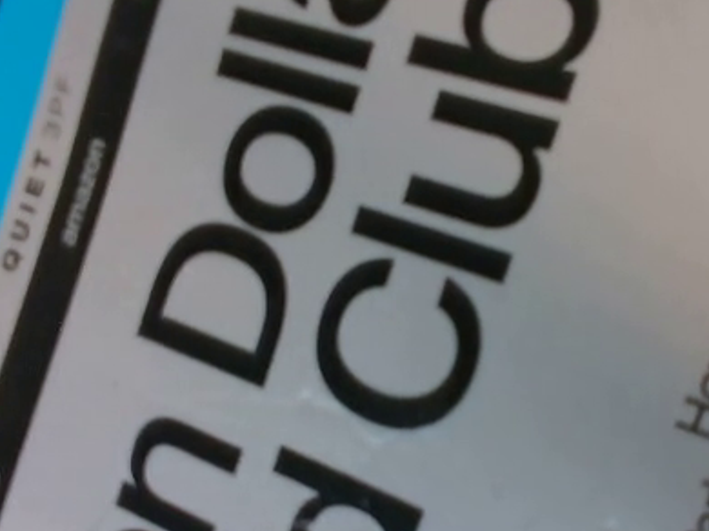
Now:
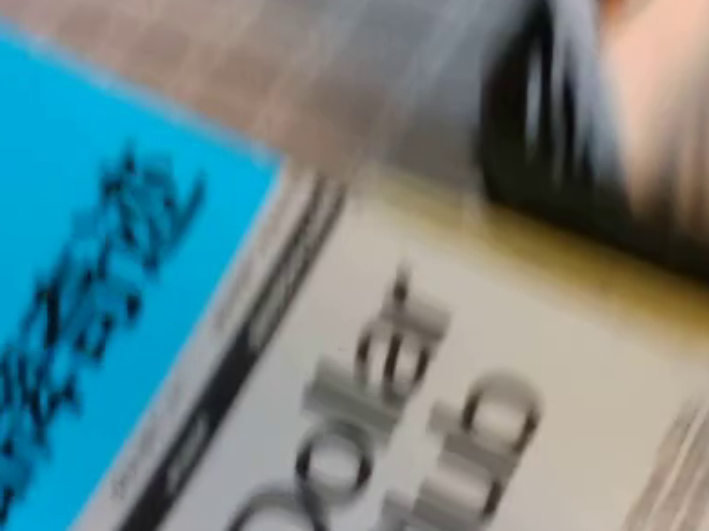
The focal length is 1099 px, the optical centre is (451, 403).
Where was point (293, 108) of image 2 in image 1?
out of view
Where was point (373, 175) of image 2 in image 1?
out of view
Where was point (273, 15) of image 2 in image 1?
out of view
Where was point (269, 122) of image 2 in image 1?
out of view
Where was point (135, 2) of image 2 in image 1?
out of view
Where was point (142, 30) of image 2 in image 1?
out of view
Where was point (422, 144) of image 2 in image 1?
out of view
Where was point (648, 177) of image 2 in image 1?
out of view
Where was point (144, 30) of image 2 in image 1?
out of view
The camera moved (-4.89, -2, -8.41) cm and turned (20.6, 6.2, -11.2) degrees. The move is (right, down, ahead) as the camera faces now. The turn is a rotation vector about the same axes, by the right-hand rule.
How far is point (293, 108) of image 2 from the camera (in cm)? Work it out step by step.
Match in image 1: out of view, so can't triangulate
Depth ≈ 40.6 cm
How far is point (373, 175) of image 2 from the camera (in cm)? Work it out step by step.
Match in image 1: out of view, so can't triangulate
Depth ≈ 38.6 cm
